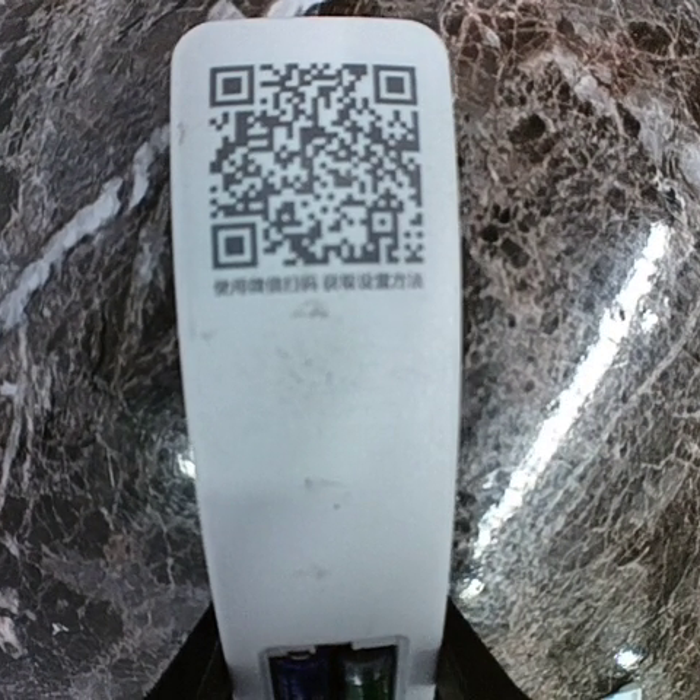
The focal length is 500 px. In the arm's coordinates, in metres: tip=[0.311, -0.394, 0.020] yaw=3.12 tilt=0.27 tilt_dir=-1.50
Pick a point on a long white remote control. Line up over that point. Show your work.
Long white remote control: at (317, 248)
Where the gripper would land: (335, 617)
Offset right in the image ≈ -0.001 m
Offset up in the image ≈ 0.071 m
Image right, in the arm's axes = (cos(yaw), sin(yaw)) = (cos(3.12), sin(3.12)) = (-1.000, 0.022)
Image up, in the arm's axes = (-sin(yaw), cos(yaw)) = (-0.022, -1.000)
Move = offset right × image right + offset up × image up = -0.001 × (-1.000, 0.022) + 0.071 × (-0.022, -1.000) = (-0.001, -0.071) m
New position = tip + move = (0.311, -0.394) + (-0.001, -0.071) = (0.310, -0.465) m
Length of the move = √((-0.001)² + (-0.071)²) = 0.071 m
Lined up before the move (within 0.02 m)? 0.071 ≥ 0.02, so no
